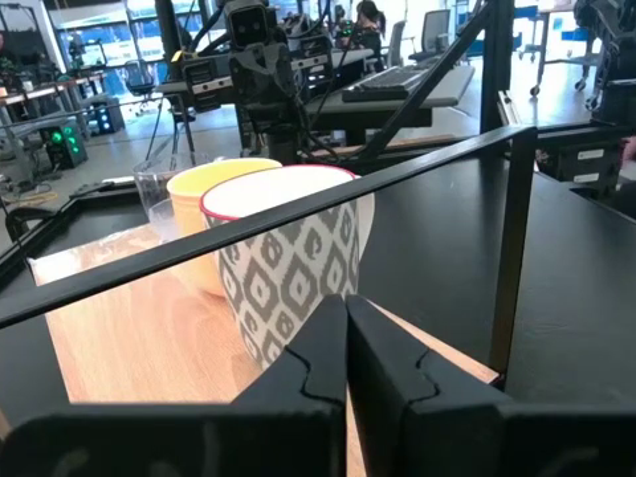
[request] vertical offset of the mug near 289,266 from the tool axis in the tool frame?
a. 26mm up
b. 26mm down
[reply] b
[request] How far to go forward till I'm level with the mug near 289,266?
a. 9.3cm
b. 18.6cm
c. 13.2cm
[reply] a
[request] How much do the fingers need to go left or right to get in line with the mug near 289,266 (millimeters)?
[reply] 18mm left
